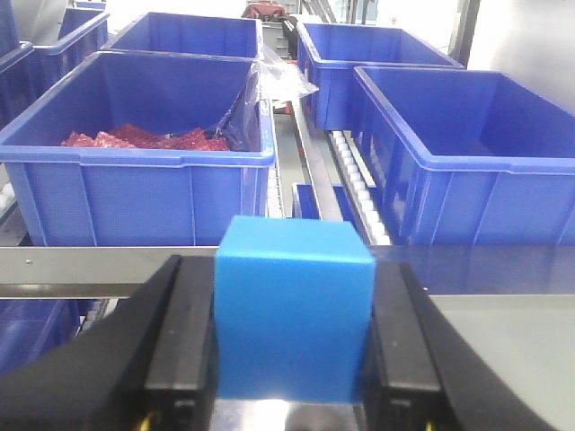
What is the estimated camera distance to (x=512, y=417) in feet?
0.220

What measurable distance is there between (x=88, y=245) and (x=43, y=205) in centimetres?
8.3

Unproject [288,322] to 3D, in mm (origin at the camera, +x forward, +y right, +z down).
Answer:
(97, 2, 28)

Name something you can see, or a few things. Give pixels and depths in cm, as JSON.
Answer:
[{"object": "shelf", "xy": [82, 270], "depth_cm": 62.7}]

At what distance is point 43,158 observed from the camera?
0.531m

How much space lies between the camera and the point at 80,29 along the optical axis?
1.076m

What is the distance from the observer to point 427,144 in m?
1.055

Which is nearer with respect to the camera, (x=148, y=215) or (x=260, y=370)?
(x=260, y=370)

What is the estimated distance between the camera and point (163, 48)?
4.298ft

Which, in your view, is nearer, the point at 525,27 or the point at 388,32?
the point at 525,27

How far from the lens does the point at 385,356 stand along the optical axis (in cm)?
8.2

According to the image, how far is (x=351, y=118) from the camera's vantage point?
105.0 cm

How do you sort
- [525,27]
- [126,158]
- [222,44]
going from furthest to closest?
[222,44] → [525,27] → [126,158]

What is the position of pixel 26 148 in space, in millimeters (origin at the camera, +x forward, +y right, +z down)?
(533, -299, -57)

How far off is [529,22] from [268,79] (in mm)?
717

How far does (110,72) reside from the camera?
3.043ft

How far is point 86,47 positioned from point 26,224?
67.2 cm

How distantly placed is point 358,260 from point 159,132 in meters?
0.961
